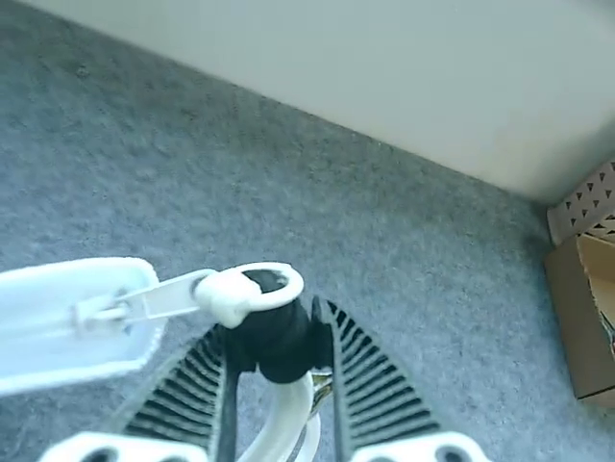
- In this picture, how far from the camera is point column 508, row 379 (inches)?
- 14.0 inches
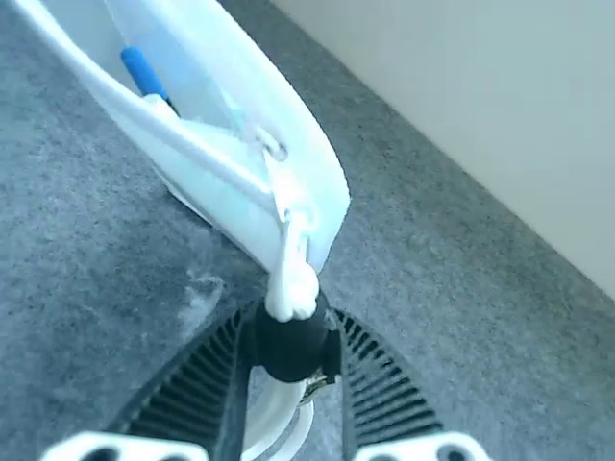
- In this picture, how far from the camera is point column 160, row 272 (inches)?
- 10.4 inches
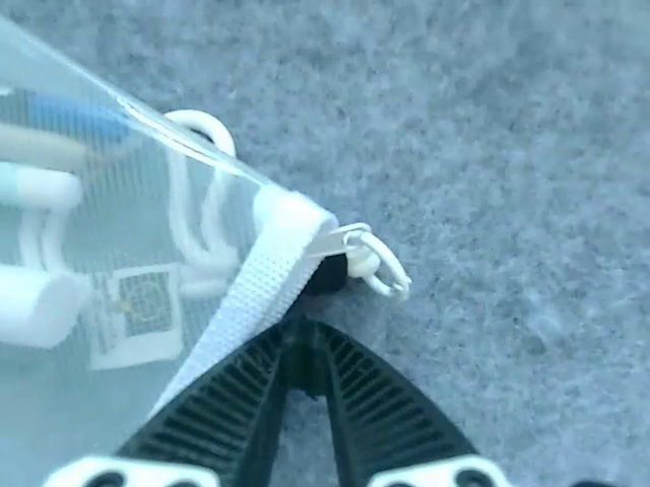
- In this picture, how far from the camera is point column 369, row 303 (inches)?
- 5.4 inches
